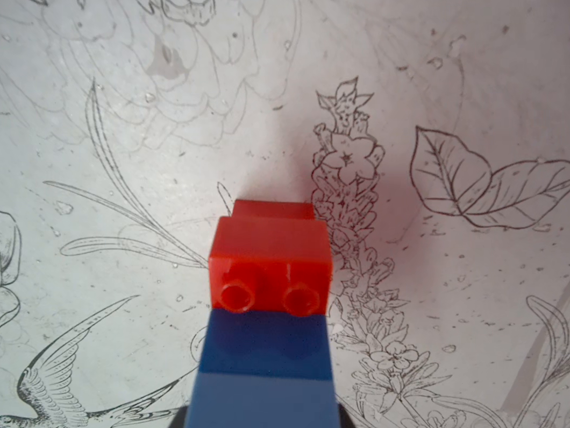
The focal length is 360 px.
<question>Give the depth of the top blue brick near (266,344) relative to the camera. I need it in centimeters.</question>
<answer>9.0 cm</answer>
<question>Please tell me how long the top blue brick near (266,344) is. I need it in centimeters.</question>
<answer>3.1 cm</answer>
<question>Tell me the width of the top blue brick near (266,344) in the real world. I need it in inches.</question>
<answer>0.6 in</answer>
